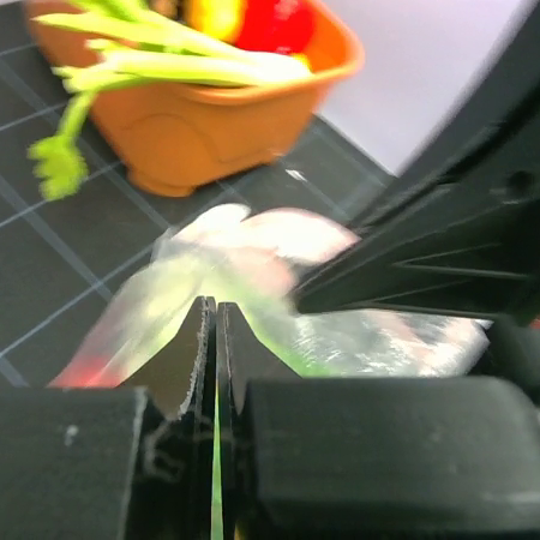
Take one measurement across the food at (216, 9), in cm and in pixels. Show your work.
Physical span ≈ 6.7 cm
Edges: (187, 4), (242, 15)
Span in pixels = √((242 - 187)² + (15 - 4)²) = 56 px
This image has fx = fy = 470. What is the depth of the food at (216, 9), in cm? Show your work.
Distance from the camera = focal length · physical span / span in pixels = 470 · 6.7 / 56 = 56.2 cm
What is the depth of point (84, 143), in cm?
54.3
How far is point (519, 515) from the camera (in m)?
0.029
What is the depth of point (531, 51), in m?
0.129
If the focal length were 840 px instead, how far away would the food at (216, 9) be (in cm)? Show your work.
Distance from the camera = focal length · physical span / span in pixels = 840 · 6.7 / 56 = 100.5 cm
